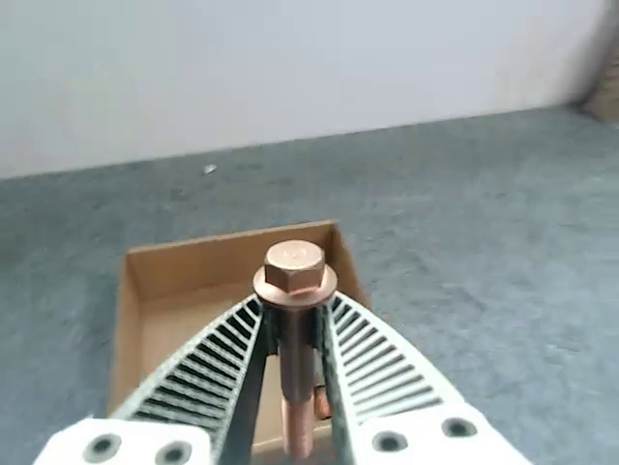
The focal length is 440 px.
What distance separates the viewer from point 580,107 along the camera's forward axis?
58.5cm

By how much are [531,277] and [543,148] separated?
213mm

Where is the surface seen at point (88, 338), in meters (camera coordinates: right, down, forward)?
(-0.156, 0.075, 0.311)

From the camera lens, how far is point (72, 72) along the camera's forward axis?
383 millimetres

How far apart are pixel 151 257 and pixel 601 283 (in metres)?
0.362

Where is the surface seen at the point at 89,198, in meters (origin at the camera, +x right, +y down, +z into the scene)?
(-0.207, -0.033, 0.415)

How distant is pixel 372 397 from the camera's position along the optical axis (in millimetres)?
87

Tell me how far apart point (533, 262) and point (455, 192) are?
10.3 centimetres

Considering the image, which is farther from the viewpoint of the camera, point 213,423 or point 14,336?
point 14,336

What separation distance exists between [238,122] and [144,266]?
21.2 centimetres

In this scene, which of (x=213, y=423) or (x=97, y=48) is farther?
(x=97, y=48)

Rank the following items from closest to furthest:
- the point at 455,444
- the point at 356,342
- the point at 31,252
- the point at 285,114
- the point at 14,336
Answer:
the point at 455,444 → the point at 356,342 → the point at 14,336 → the point at 31,252 → the point at 285,114

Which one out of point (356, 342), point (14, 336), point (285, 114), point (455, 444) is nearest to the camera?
point (455, 444)

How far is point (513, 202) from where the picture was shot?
0.438 meters

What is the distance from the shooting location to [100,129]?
0.424 meters

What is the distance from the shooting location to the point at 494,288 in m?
0.359

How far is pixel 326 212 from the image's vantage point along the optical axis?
1.365ft

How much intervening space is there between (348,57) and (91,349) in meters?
0.352

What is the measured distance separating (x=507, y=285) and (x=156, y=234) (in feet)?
0.992

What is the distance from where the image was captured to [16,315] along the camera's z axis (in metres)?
0.322

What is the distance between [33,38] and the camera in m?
0.357

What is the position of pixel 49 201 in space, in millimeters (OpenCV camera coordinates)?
(-241, -29, 408)
